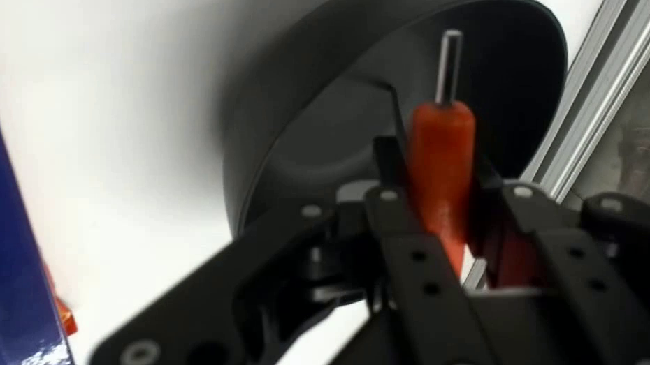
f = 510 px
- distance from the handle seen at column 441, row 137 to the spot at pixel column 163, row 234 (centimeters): 15.5
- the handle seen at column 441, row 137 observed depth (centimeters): 13.6
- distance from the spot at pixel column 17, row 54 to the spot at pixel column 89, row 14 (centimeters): 2.4
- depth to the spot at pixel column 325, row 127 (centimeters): 25.3
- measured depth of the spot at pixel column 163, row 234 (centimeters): 24.3
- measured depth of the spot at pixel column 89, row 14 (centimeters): 16.3
